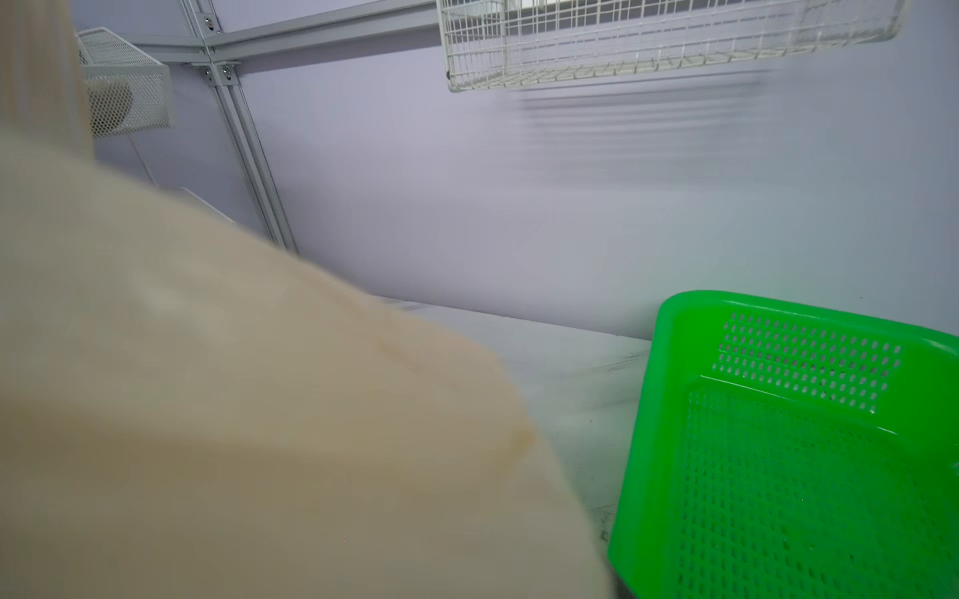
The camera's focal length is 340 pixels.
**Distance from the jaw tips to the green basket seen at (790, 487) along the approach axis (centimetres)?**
12.4 cm.

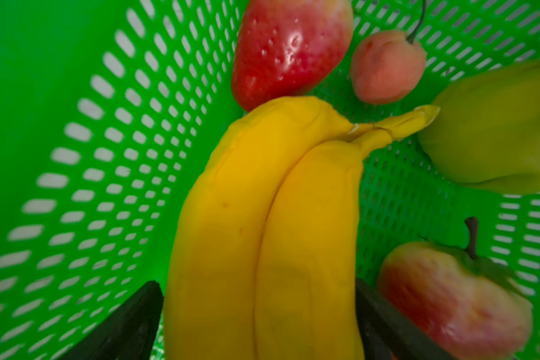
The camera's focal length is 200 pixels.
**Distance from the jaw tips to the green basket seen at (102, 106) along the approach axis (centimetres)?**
1.1 cm.

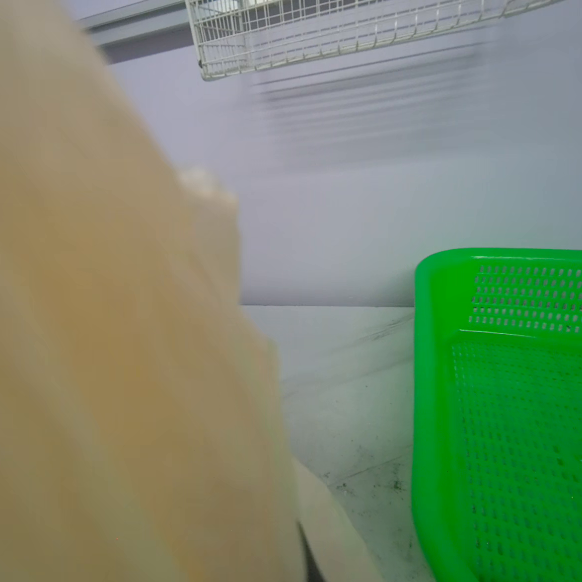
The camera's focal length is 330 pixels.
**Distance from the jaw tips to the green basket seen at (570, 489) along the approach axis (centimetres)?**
10.4 cm.

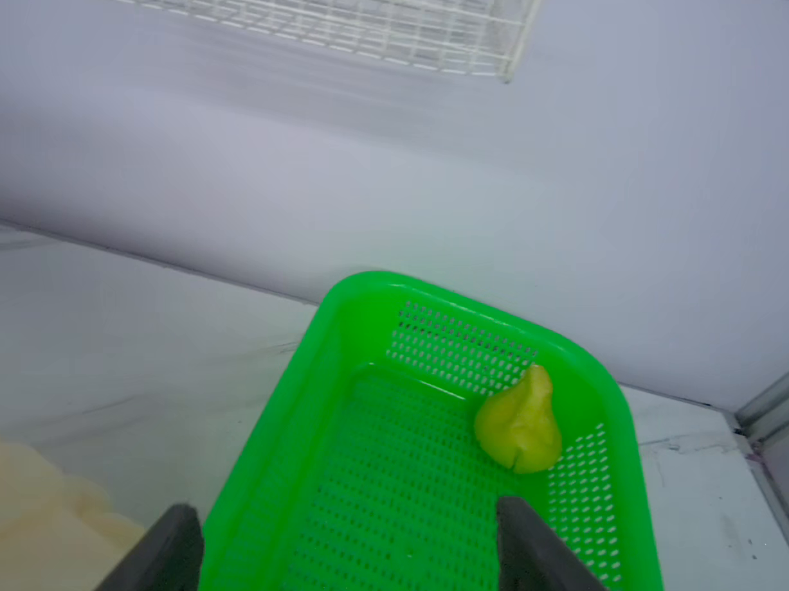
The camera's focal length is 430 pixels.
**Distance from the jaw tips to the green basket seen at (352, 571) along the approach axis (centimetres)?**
13.3 cm.

